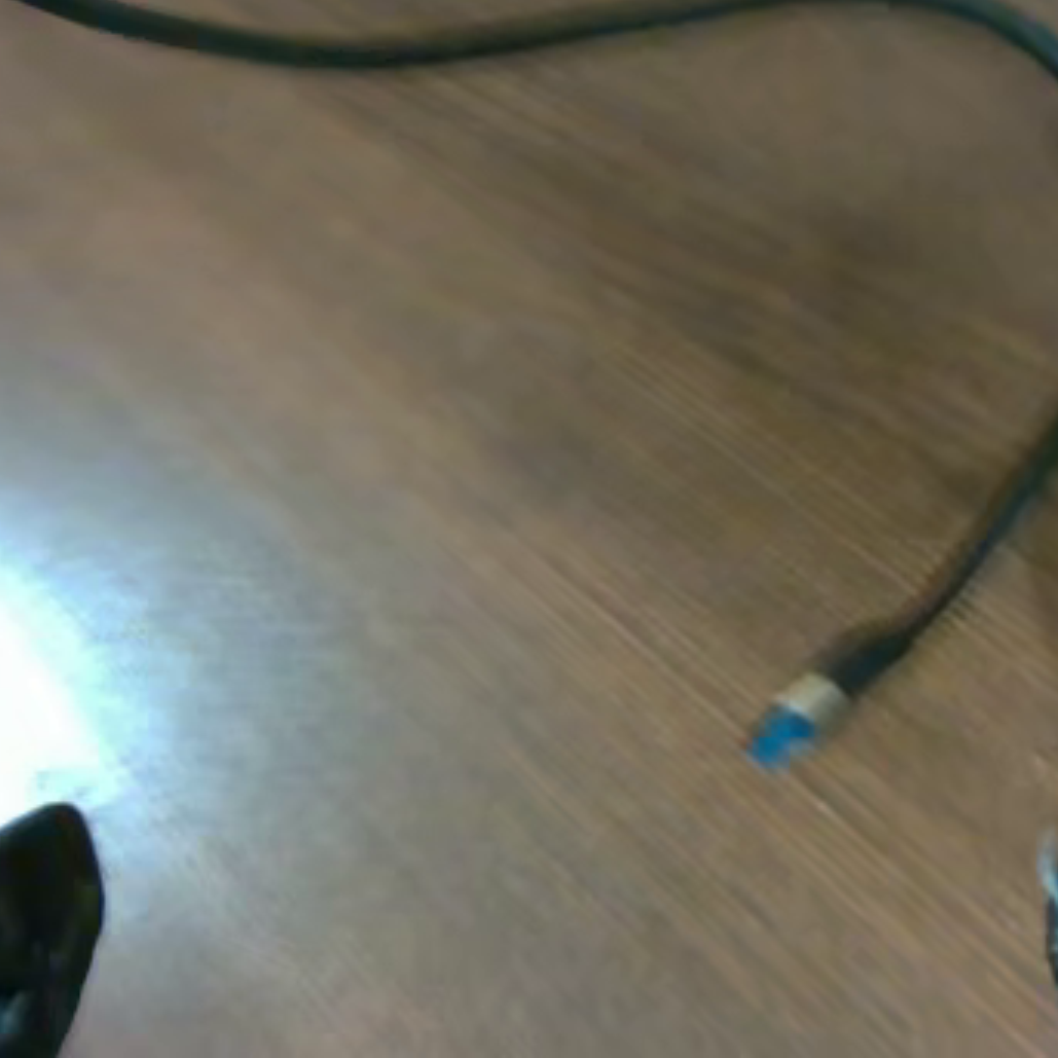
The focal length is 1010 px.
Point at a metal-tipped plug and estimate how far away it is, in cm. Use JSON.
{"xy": [800, 717], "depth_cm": 20.2}
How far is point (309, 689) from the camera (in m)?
0.23
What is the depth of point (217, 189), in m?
0.29
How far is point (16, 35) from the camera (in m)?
0.33
